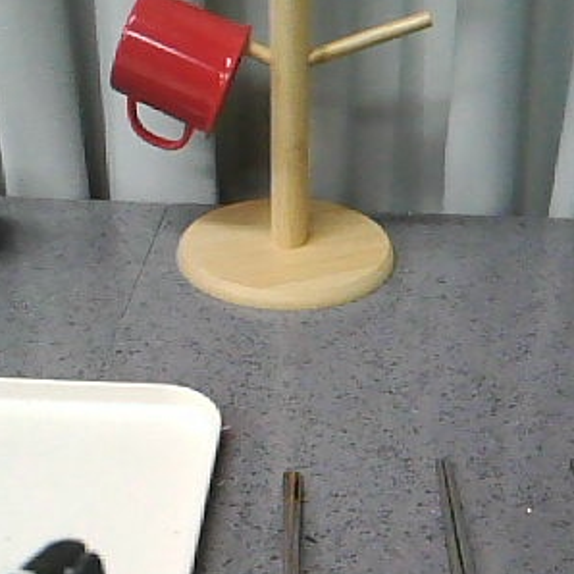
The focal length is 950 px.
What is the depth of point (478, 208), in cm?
73.2
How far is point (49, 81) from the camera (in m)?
0.699
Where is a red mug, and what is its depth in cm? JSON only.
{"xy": [180, 54], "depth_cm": 57.0}
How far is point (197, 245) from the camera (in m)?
0.642
